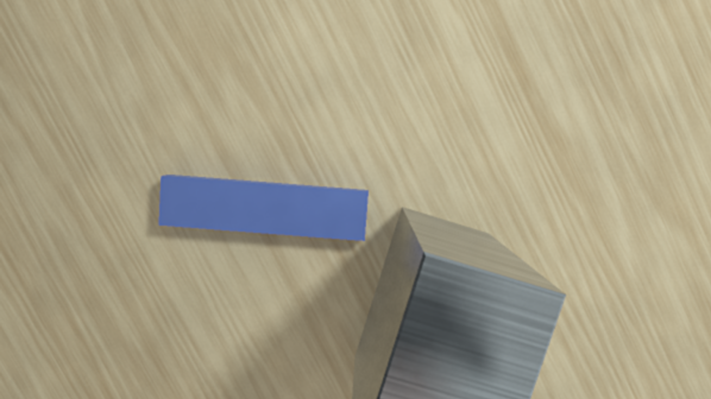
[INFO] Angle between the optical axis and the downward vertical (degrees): 6 degrees
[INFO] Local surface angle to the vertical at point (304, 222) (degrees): 90 degrees
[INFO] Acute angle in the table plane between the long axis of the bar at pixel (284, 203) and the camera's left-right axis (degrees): 4 degrees
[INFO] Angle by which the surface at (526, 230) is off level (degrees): 0 degrees
